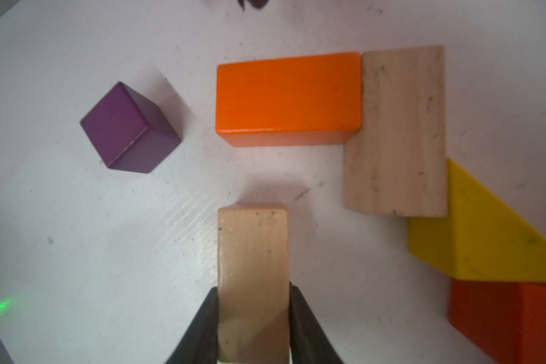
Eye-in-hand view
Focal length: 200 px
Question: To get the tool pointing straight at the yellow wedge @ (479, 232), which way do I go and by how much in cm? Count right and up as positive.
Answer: [+7.9, +4.0]

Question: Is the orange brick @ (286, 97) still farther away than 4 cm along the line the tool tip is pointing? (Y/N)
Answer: N.

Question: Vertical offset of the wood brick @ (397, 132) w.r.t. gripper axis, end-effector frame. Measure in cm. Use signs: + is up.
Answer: +6.9

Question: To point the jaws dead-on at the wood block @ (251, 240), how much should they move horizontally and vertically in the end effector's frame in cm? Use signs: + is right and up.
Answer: [-0.3, +3.3]

